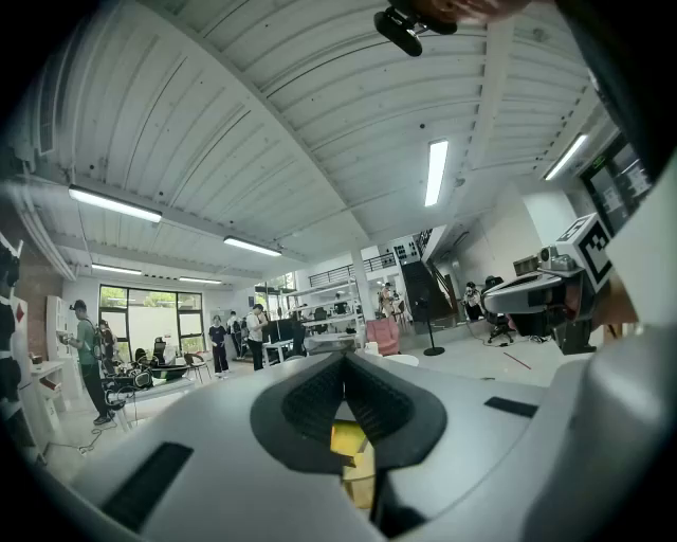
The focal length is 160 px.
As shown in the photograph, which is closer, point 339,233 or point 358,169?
point 358,169

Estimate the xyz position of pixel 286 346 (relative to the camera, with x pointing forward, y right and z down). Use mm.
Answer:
(3387, -1302, 1707)

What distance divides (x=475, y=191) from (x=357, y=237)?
2823 millimetres

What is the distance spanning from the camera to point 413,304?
4.934 metres

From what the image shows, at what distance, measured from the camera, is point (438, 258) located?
6453 millimetres

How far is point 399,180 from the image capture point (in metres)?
2.136

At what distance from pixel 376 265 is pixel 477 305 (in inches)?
184.93

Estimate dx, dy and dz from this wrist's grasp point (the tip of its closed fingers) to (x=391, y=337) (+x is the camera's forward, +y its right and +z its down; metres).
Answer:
(3.077, 1.033, 1.317)

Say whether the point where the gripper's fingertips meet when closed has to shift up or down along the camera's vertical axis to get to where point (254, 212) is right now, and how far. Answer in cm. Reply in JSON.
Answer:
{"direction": "up", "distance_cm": 100.6}

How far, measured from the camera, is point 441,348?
8.671 feet

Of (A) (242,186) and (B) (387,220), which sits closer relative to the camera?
(A) (242,186)

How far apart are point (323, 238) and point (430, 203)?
238.0 centimetres

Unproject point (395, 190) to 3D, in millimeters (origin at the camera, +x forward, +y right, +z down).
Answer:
(2339, 838, -1327)

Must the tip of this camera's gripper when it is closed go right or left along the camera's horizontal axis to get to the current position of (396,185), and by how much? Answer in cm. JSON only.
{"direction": "right", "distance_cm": 81.8}

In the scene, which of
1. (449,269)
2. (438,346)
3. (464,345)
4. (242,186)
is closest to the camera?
(242,186)

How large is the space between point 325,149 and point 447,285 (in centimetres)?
503.1

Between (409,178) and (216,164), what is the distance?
2527 millimetres

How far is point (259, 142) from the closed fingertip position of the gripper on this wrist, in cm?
194.1

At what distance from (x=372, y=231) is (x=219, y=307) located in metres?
5.467

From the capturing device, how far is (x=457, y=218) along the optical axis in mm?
3168

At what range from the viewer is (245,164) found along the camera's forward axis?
56.14 inches

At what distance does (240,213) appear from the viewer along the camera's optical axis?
2.170 metres

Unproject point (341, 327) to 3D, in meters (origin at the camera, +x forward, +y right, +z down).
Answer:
(5.099, -0.052, 1.809)

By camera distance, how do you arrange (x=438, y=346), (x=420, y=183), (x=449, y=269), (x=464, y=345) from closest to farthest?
(x=420, y=183)
(x=464, y=345)
(x=438, y=346)
(x=449, y=269)

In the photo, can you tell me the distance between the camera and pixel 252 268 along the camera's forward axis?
4.522m

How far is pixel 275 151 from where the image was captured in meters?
1.390

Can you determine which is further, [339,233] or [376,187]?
[339,233]
